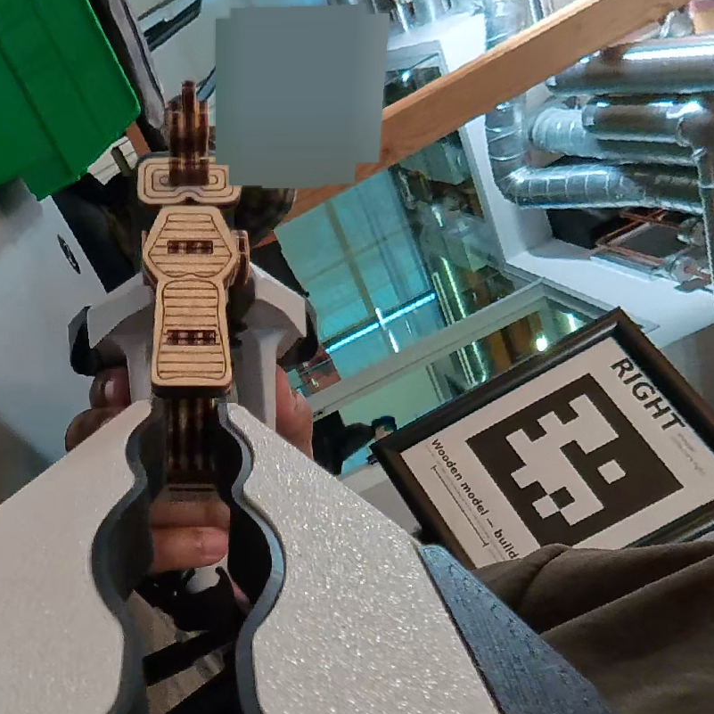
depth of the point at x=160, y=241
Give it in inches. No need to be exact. 6 in
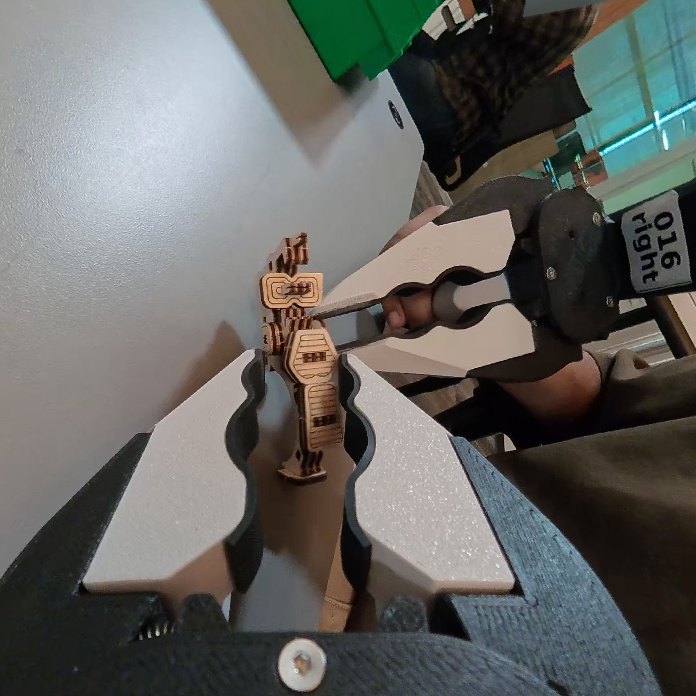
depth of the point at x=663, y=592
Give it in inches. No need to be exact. 9 in
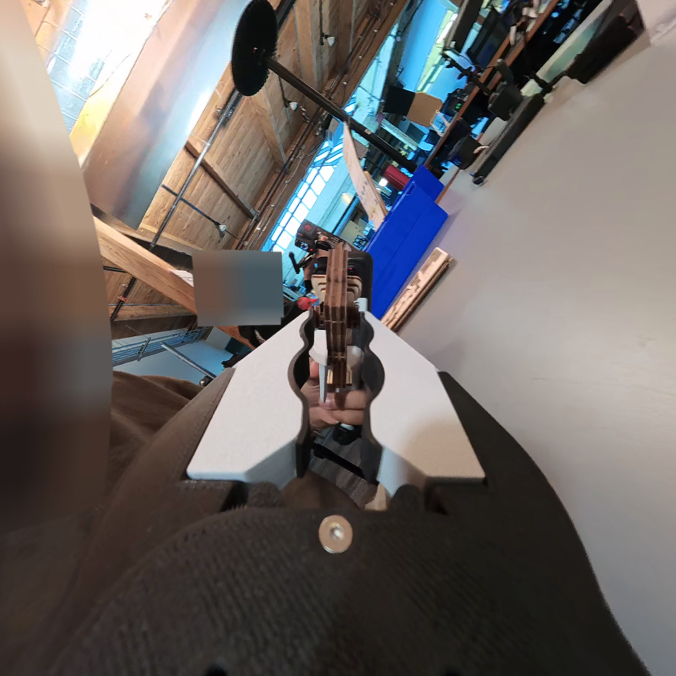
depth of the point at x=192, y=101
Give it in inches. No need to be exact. 86 in
